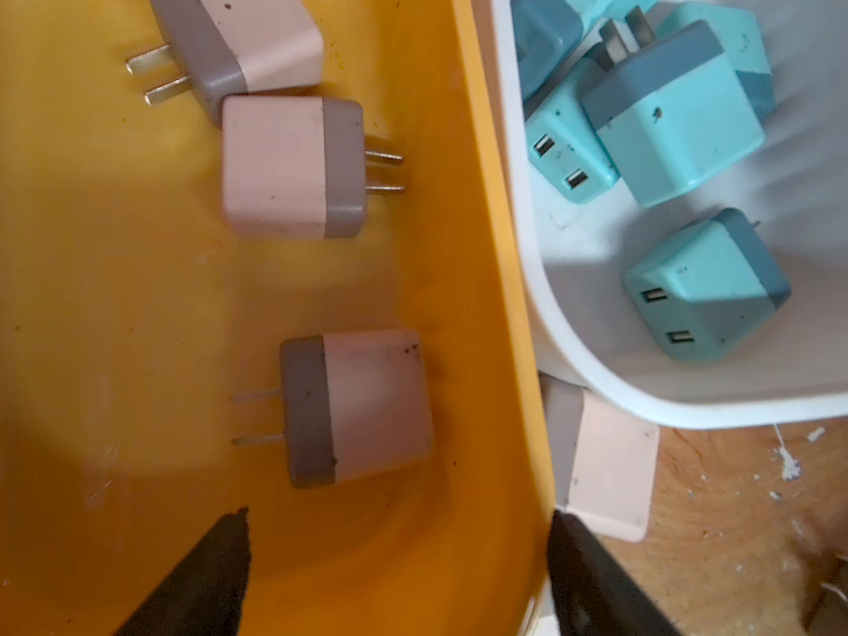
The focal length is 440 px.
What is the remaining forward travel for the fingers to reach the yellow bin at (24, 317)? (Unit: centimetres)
6.0 cm more.
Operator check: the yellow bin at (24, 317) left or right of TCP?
Easy: left.
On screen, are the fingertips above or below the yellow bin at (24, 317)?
The fingertips appear below the yellow bin at (24, 317) in the picture.
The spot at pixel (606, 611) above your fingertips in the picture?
No.
